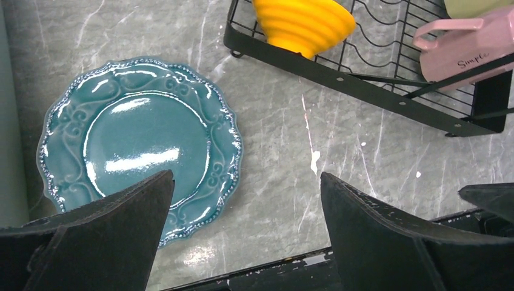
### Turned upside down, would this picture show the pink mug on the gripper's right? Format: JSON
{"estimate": "no"}

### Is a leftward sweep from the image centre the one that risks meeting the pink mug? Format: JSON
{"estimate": "no"}

